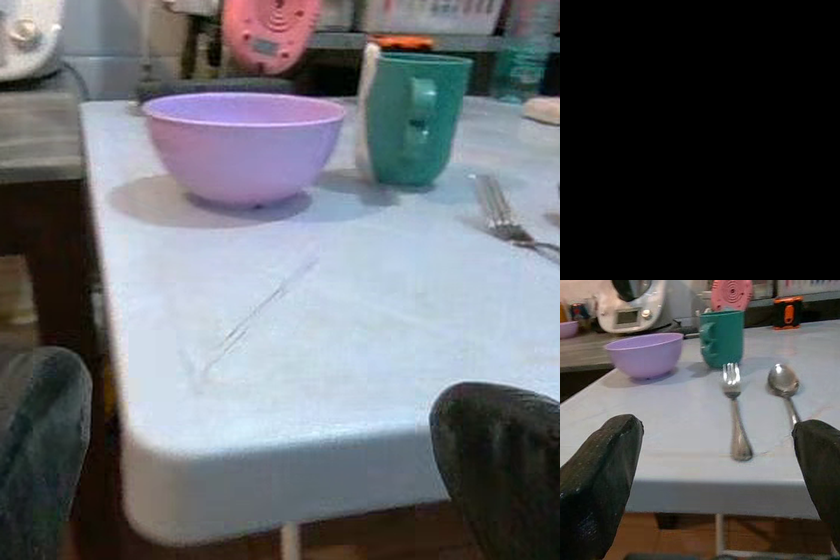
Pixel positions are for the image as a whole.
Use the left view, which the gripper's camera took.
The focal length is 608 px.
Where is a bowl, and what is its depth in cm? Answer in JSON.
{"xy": [242, 143], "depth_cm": 38.1}
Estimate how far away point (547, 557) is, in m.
0.073
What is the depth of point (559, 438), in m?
0.075
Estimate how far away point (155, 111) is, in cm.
44.3
